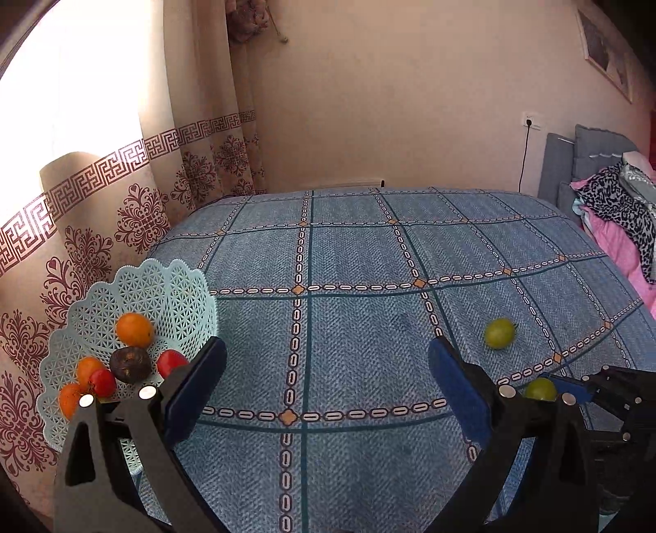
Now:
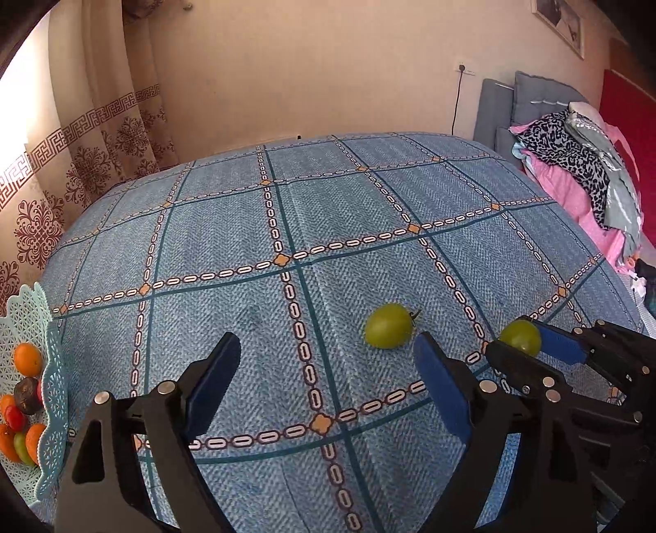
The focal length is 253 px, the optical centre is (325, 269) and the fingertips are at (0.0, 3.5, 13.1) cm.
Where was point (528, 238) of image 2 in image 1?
[585, 284]
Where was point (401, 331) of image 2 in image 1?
[509, 336]
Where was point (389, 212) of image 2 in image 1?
[490, 257]
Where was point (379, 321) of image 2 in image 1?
[494, 329]
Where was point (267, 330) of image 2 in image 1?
[415, 331]
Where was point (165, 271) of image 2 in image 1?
[319, 278]
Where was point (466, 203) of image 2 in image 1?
[541, 255]
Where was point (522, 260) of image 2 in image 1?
[579, 300]
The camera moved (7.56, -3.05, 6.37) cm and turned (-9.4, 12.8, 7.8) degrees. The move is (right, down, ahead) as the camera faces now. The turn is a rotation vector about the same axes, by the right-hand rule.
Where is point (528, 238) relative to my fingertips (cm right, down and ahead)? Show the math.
Match in image 1: (585, 284)
Lens distortion: too large to triangulate
Depth by eye ≈ 21.7 cm
Right of the camera ≈ 23.1 cm
Down from the camera ≈ -3.4 cm
From the fingertips = (right, down, depth) - fingertips = (23.1, -3.4, 21.7) - (0.0, 3.5, 13.1) = (23.1, -6.9, 8.6) cm
Between the fingers? no
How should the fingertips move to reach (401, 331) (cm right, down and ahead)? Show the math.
Match in image 1: (509, 336)
Lens distortion: too large to triangulate
Depth by eye ≈ 14.4 cm
Right of the camera ≈ 4.6 cm
Down from the camera ≈ 3.7 cm
From the fingertips = (right, down, depth) - fingertips = (4.6, 3.7, 14.4) - (0.0, 3.5, 13.1) = (4.6, 0.2, 1.3) cm
Between the fingers? maybe
